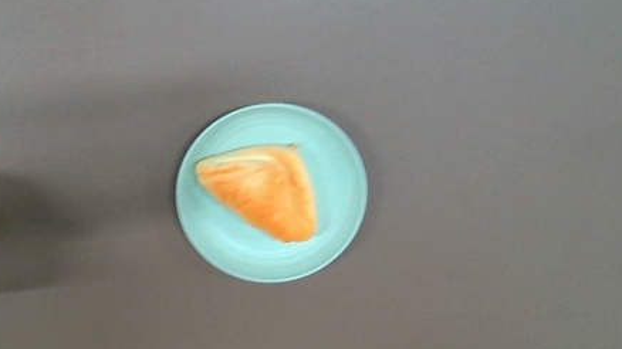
Q1. If a gripper carried one of them right in front of its camera, which would leave less of the scene visible, the orange toast wedge or the pale green plate seen at x=338, y=231?
A1. The pale green plate

Q2. At the same range, which of the pale green plate seen at x=338, y=231 or the orange toast wedge would return fewer points to a depth camera?
A2. The orange toast wedge

